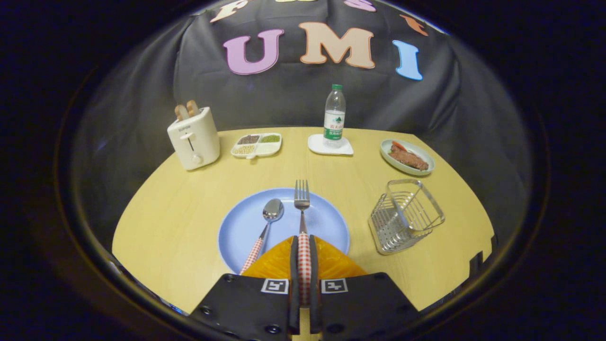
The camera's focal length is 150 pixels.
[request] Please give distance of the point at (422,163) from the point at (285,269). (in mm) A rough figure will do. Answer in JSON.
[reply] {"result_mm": 460}
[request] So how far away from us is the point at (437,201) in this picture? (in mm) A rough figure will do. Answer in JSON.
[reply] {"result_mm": 288}
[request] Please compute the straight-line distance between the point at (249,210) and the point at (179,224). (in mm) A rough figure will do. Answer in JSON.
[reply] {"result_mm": 173}
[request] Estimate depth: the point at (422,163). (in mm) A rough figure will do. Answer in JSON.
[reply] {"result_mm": 358}
